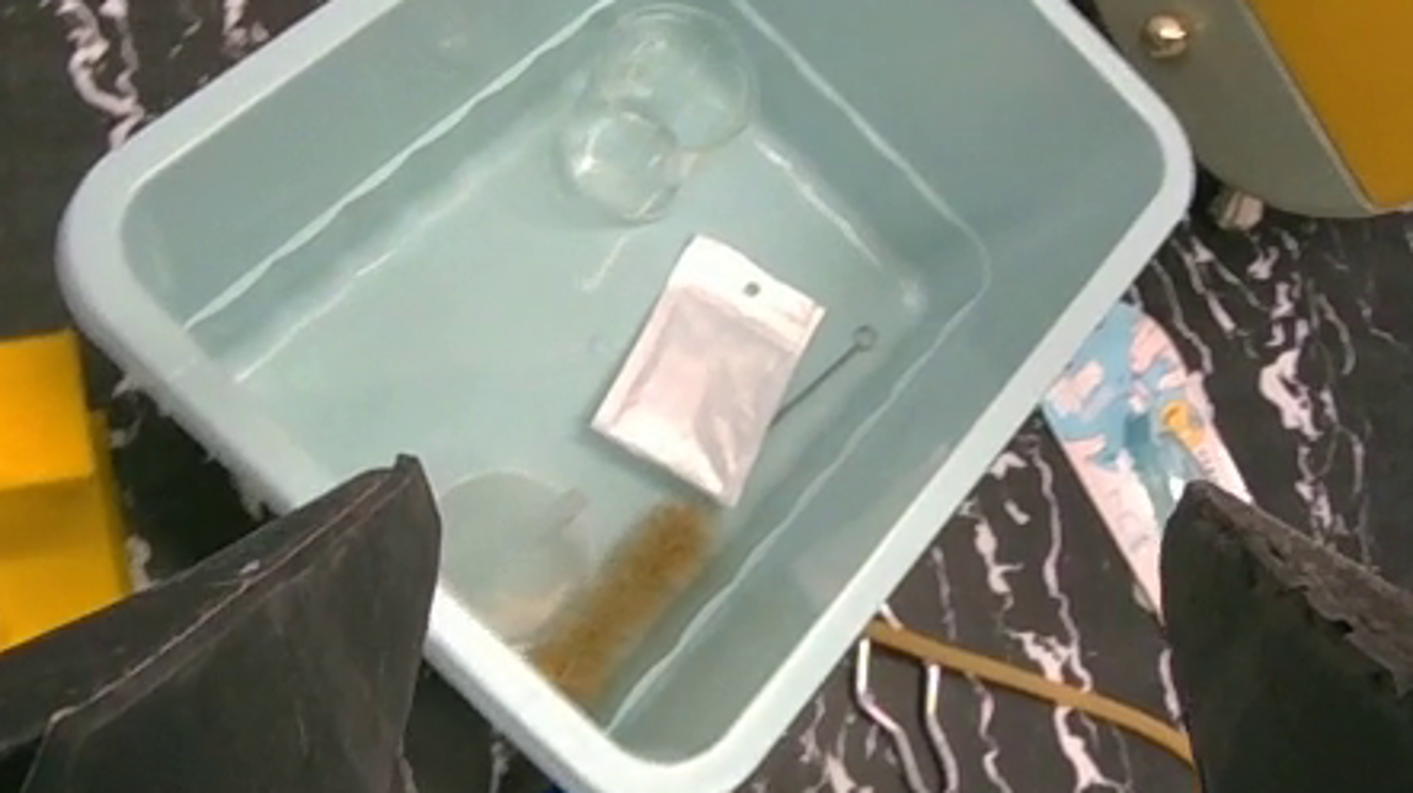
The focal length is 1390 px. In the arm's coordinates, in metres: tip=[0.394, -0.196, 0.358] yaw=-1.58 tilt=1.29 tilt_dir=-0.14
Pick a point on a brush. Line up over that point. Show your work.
Brush: at (650, 570)
Where the gripper would land: (363, 758)
Offset right in the image ~ 0.087 m
Offset up in the image ~ 0.065 m
Image right, in the arm's axes = (cos(yaw), sin(yaw)) = (cos(-1.58), sin(-1.58)) = (-0.009, -1.000)
Image up, in the arm's axes = (-sin(yaw), cos(yaw)) = (1.000, -0.009)
Move = offset right * image right + offset up * image up = 0.087 * (-0.009, -1.000) + 0.065 * (1.000, -0.009) = (0.064, -0.088) m
Goal = tip + move = (0.394, -0.196) + (0.064, -0.088) = (0.458, -0.284) m
Length of the move = sqrt(0.064**2 + (-0.088)**2) = 0.109 m
Lined up to begin with (within 0.02 m)? 0.109 >= 0.02, so no
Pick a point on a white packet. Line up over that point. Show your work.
White packet: at (698, 388)
Where the gripper would land: (363, 758)
Offset right in the image ~ 0.103 m
Offset up in the image ~ 0.134 m
Image right, in the arm's axes = (cos(yaw), sin(yaw)) = (cos(-1.58), sin(-1.58)) = (-0.009, -1.000)
Image up, in the arm's axes = (-sin(yaw), cos(yaw)) = (1.000, -0.009)
Move = offset right * image right + offset up * image up = 0.103 * (-0.009, -1.000) + 0.134 * (1.000, -0.009) = (0.133, -0.104) m
Goal = tip + move = (0.394, -0.196) + (0.133, -0.104) = (0.527, -0.300) m
Length of the move = sqrt(0.133**2 + (-0.104)**2) = 0.169 m
Lined up to begin with (within 0.02 m)? 0.169 >= 0.02, so no
